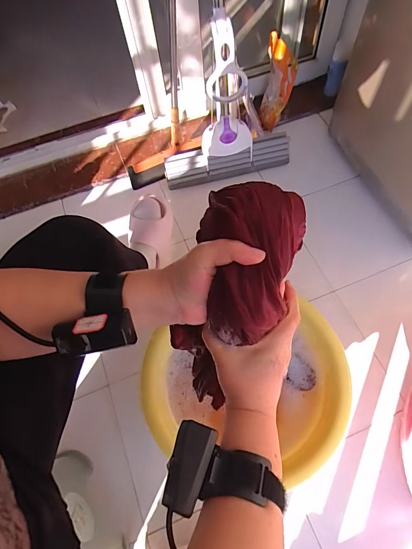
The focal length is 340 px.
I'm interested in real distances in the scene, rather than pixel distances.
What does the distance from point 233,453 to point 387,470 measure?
57.0 cm

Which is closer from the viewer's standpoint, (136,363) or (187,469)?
(187,469)

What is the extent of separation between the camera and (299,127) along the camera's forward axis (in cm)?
109.7

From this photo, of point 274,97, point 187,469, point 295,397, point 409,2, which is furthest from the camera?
point 274,97

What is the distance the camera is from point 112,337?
0.289 metres

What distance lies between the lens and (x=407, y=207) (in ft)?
2.794

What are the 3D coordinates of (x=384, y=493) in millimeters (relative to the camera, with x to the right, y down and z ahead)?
(357, 437, 676)

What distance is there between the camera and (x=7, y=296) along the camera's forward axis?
1.045ft

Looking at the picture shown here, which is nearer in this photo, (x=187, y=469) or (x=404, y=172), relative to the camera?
(x=187, y=469)

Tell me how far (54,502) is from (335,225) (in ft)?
3.001

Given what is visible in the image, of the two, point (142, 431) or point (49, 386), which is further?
point (142, 431)

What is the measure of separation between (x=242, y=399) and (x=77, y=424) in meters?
0.571

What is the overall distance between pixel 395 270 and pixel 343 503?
1.794 feet

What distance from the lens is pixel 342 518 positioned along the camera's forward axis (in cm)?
65.0

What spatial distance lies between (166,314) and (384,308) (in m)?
0.682

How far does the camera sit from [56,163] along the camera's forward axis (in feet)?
3.476

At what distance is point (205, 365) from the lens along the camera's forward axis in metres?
0.413

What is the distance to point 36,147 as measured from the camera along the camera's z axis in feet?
3.425

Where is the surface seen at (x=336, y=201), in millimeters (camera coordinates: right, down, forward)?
(390, -215, 988)

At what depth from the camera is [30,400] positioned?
1.546 ft

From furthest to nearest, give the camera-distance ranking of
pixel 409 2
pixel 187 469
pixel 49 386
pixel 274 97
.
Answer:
1. pixel 274 97
2. pixel 409 2
3. pixel 49 386
4. pixel 187 469

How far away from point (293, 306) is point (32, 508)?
34.2 cm

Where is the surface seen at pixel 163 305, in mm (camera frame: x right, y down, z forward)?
(-41, 31, 334)
